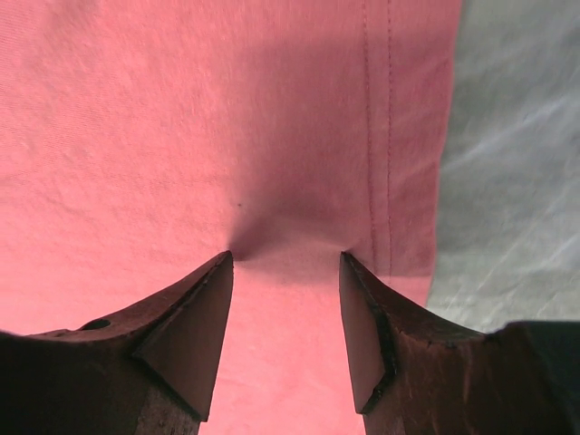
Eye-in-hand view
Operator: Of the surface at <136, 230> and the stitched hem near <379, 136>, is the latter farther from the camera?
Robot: no
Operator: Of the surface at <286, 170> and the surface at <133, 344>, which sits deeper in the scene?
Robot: surface at <286, 170>
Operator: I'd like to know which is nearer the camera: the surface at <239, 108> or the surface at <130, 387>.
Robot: surface at <130, 387>
